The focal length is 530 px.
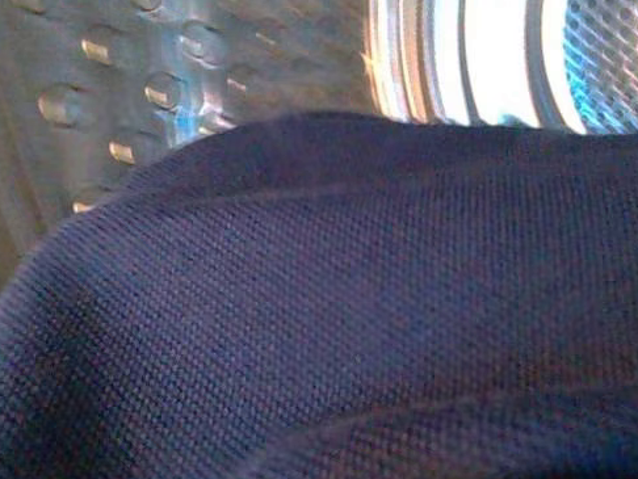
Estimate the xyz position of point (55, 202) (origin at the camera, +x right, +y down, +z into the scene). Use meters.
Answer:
(-0.125, -0.018, 0.261)

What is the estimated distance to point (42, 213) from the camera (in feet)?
0.841

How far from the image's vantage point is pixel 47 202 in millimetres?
258

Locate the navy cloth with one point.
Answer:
(364, 318)

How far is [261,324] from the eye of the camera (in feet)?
0.222

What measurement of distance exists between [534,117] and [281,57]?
0.231 meters

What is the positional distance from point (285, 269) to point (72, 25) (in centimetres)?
25.0

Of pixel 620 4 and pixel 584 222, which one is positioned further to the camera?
pixel 620 4

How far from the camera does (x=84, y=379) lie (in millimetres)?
69

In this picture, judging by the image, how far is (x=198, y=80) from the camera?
0.332 meters

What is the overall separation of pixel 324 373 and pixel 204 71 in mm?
303

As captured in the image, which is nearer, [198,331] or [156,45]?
[198,331]

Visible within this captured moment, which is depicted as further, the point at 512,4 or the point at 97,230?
the point at 512,4

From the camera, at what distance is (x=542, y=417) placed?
64 mm

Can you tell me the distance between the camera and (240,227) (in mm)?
73

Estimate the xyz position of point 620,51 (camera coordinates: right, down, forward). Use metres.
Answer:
(0.246, -0.154, 0.417)

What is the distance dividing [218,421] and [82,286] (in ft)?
0.085

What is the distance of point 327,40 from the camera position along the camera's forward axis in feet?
1.378
